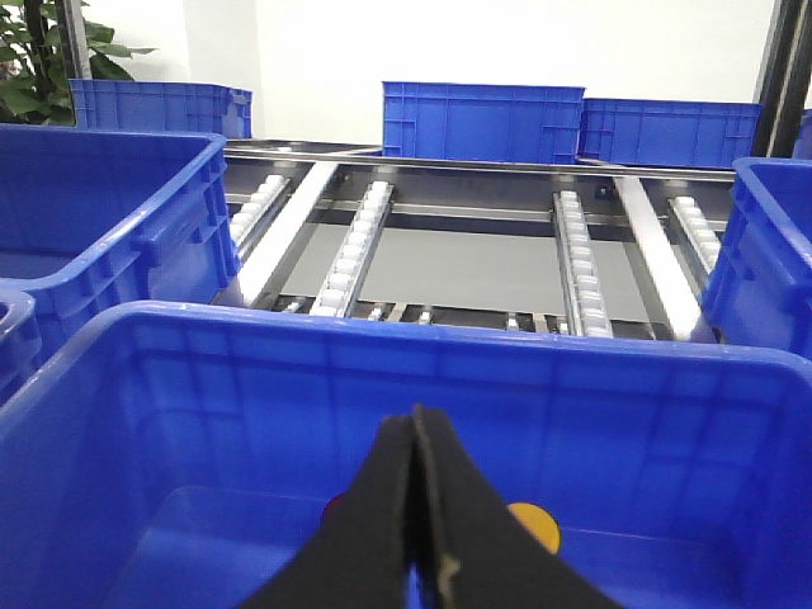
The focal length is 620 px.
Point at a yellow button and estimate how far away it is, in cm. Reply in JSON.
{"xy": [537, 519], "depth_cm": 36.0}
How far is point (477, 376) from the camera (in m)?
0.38
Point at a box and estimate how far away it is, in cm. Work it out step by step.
Location: (433, 119)
Opposite edges: (385, 120), (579, 125)
Size in the image = √((579 − 385)² + (125 − 120)²) = 194 px
True size ≈ 41.8 cm
Distance = focal length × true size / size in the image = 620 × 41.8 / 194 = 133.6 cm
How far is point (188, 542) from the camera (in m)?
0.44
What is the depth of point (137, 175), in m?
0.71
